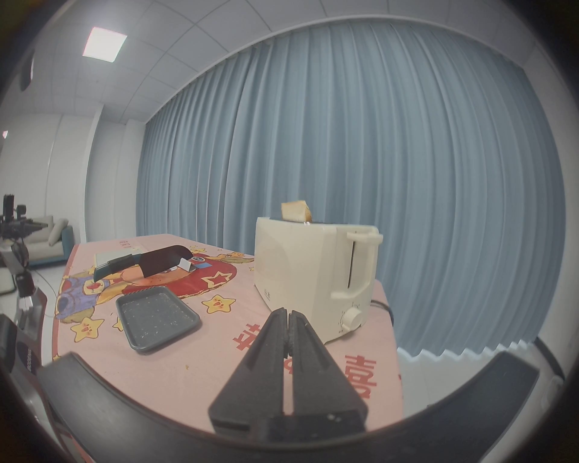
nearer of point (x=308, y=94) and point (x=392, y=228) - Point (x=392, y=228)
viewer distance to point (x=415, y=239) - 29.6 inches
point (x=365, y=289) → point (x=362, y=326) length - 2.9 inches
estimated depth of point (x=365, y=289) - 7.9 inches
point (x=362, y=326) range from camera - 8.5 inches
point (x=349, y=164) z-depth - 35.3 inches
range point (x=404, y=356) to point (x=415, y=239) - 32.0 inches
measured depth of point (x=404, y=356) - 28.7 inches
